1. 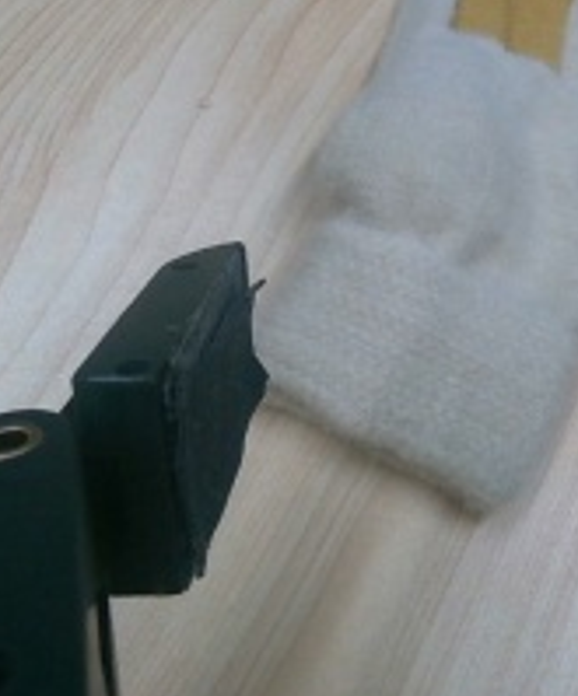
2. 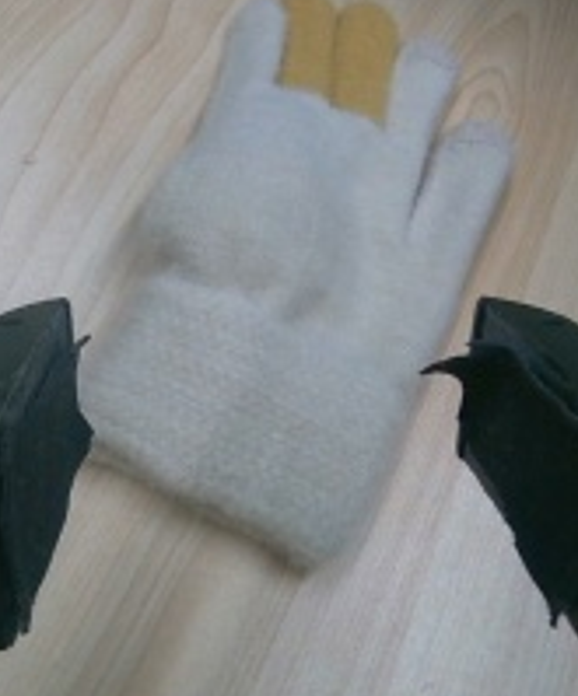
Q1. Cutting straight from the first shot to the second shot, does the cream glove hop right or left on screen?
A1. left

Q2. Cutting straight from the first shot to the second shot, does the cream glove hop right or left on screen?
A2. left

